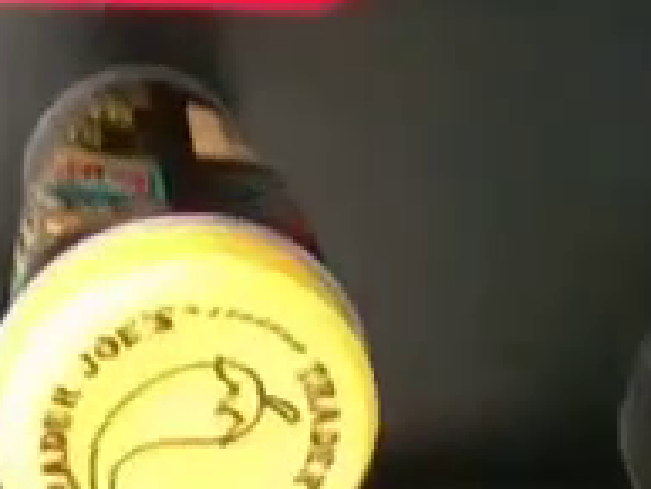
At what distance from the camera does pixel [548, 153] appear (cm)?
Estimated at 27.0cm.
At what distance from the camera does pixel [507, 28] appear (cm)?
Estimated at 25.8cm.
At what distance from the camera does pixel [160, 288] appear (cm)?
Estimated at 12.9cm.
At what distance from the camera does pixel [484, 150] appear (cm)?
Estimated at 26.6cm.
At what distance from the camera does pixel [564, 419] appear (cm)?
Estimated at 29.3cm.
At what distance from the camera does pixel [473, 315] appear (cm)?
Estimated at 27.9cm.
